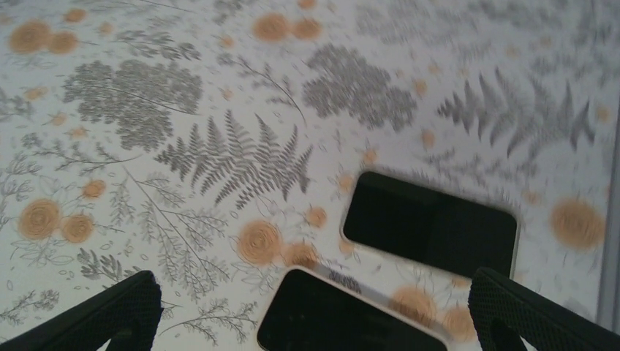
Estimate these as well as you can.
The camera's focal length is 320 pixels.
How far left or right of the fingertips is the phone at 433,228 (millimetres)? Answer in a sentence.

The left/right gap between the gripper fingers and the phone at 433,228 measures 103 millimetres right.

